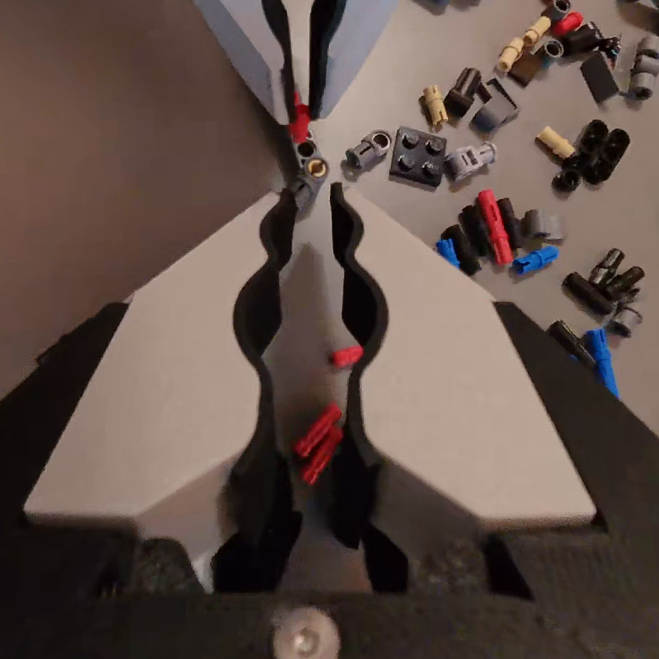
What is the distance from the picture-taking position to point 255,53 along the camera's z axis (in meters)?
0.111

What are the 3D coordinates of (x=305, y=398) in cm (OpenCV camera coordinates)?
(-0.7, 1.7, 15.9)

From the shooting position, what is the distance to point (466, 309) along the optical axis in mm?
94

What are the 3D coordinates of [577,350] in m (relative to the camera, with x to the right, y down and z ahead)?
(0.073, 0.004, 0.176)

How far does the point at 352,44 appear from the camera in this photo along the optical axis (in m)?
0.114

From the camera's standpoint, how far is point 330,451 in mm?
156

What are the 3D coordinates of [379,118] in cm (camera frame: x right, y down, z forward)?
(1.5, -6.9, 17.5)

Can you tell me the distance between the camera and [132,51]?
15.9cm

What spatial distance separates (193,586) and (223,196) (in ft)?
0.393

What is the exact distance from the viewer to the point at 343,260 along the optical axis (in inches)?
5.00

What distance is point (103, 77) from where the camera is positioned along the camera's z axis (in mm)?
156

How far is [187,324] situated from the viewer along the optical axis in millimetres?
89

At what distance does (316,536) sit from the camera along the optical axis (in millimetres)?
156
